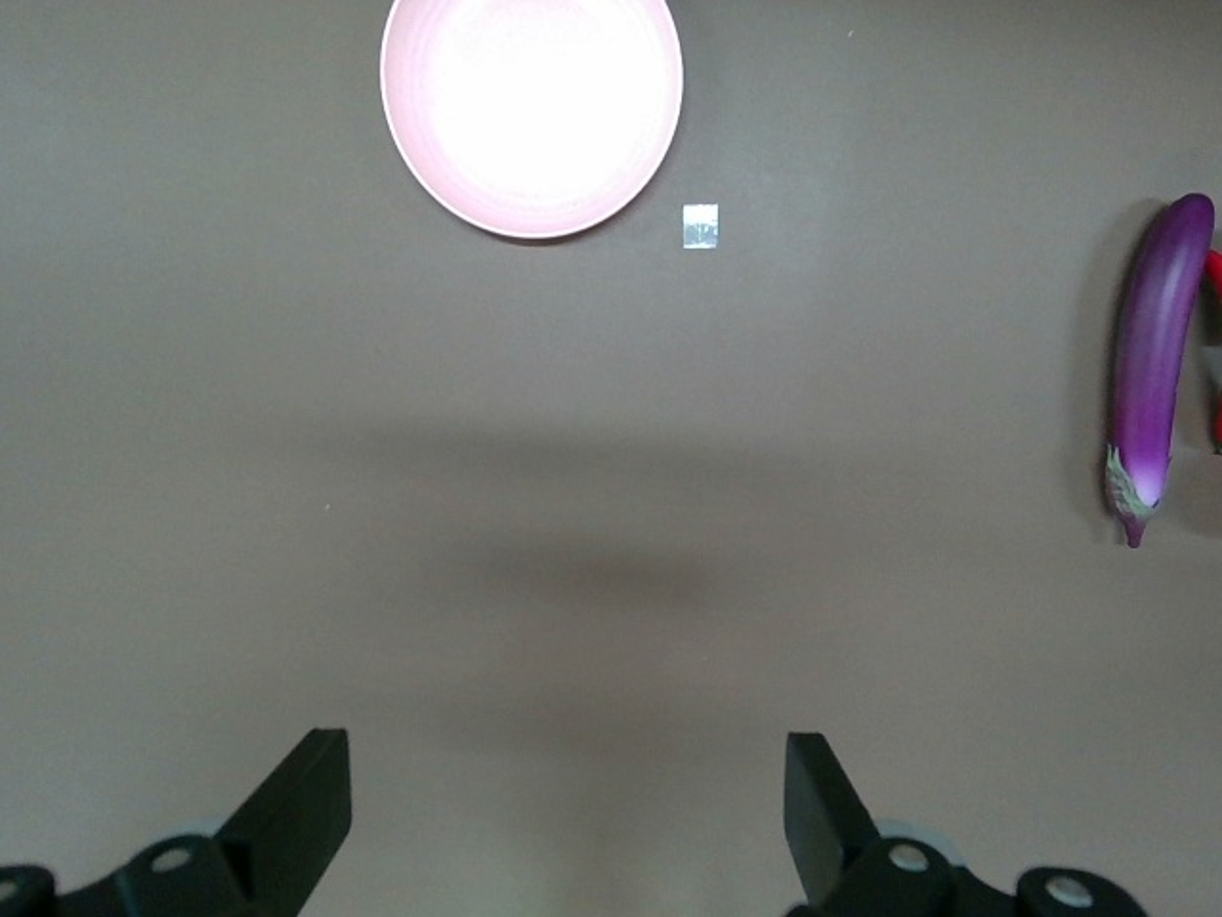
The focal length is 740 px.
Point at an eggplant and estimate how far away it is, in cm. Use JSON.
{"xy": [1169, 268], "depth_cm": 49.3}
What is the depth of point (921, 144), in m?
0.508
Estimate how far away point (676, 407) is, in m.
0.547
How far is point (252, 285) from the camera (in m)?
0.531
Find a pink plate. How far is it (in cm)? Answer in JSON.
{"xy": [531, 109], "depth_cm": 50.2}
